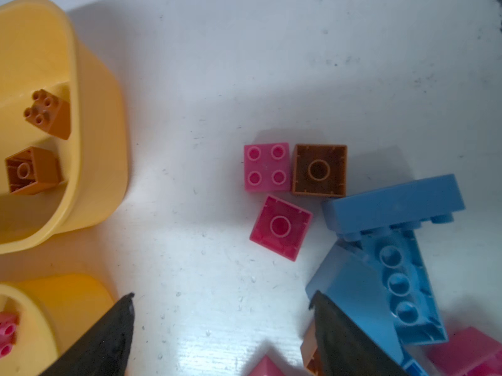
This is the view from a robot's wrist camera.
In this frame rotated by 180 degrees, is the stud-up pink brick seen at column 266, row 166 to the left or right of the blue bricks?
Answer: right
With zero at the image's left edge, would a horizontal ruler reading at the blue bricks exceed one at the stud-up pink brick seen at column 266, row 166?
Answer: yes
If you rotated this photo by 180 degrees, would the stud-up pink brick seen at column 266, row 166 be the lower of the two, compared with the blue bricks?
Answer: yes
